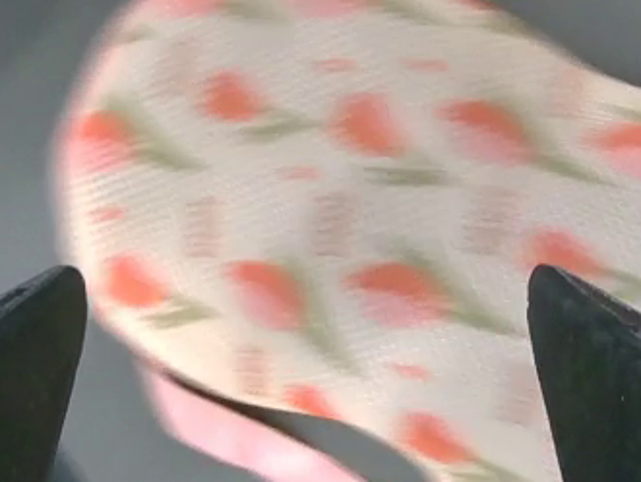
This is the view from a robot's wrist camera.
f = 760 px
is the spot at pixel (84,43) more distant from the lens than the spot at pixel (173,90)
yes
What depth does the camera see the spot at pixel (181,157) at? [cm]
~26.8 cm
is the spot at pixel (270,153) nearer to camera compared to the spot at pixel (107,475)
yes
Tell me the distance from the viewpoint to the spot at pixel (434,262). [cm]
~24.8 cm
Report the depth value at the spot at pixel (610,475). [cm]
~11.1 cm
